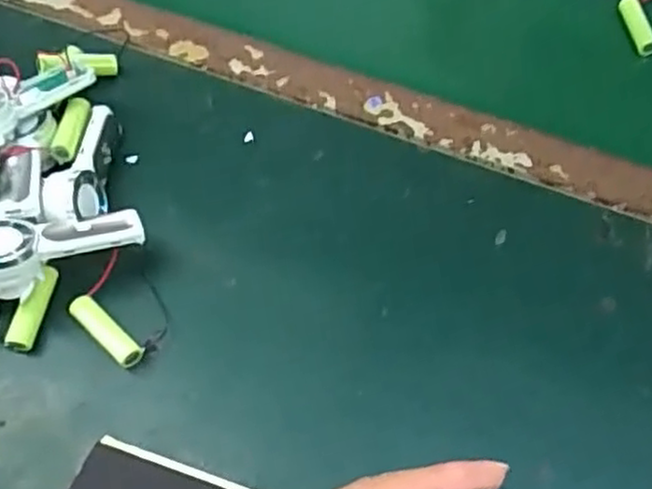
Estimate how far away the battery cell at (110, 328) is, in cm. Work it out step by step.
Endpoints: (72, 300), (138, 363)
Real span ≈ 5.2 cm
Apparent span = √((138 - 72)² + (363 - 300)²) = 91 px
Focal length ≈ 710 px
Distance = focal length · real span / apparent span = 710 · 5.2 / 91 = 40.6 cm
